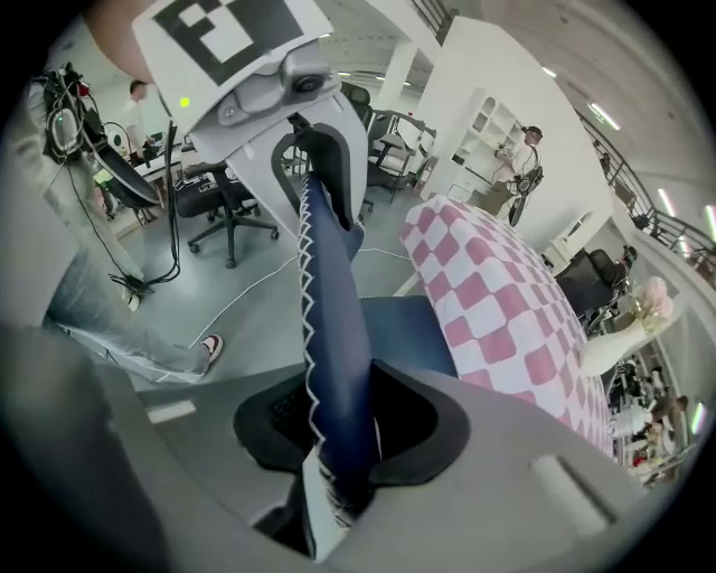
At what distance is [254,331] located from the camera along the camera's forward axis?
0.745 meters

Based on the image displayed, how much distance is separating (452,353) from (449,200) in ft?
1.474

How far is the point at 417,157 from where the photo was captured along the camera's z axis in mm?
2242

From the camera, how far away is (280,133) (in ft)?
0.267

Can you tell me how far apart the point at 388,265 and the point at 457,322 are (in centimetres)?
93.3

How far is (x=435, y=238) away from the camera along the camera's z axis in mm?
467

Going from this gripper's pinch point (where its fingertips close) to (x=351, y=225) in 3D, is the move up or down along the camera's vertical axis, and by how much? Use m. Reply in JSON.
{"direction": "up", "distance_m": 0.105}

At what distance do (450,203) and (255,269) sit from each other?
105.7 cm

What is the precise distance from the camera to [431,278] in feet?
1.611

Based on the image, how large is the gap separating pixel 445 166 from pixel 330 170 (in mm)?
2641

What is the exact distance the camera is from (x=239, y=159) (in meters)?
0.077

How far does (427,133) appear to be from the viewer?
6.325 ft

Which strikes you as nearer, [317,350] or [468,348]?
[317,350]

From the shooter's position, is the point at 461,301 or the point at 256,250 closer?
the point at 461,301

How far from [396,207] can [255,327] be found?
75.54 inches

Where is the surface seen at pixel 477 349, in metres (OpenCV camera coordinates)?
(0.278, 0.161, 0.325)

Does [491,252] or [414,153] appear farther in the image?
[414,153]

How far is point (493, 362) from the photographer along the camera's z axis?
0.279 m

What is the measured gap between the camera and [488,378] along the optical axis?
28.4 cm

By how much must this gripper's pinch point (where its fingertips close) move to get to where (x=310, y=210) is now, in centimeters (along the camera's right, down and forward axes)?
(-2.9, -10.5, 1.1)

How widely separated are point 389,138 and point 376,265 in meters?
1.694

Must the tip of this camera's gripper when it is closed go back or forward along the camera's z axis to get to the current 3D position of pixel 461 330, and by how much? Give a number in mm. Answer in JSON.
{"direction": "forward", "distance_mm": 268}

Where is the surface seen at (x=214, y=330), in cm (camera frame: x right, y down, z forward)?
(-72.9, 25.5, 67.8)

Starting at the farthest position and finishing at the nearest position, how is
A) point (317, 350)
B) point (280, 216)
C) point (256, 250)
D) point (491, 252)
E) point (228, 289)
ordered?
point (256, 250) > point (228, 289) > point (491, 252) > point (280, 216) > point (317, 350)

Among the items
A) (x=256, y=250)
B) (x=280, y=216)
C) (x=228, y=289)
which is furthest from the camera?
(x=256, y=250)

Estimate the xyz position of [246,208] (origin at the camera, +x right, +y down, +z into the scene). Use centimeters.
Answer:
(-88.5, -57.3, 113.1)

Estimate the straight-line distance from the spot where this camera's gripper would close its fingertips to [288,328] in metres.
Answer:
0.812
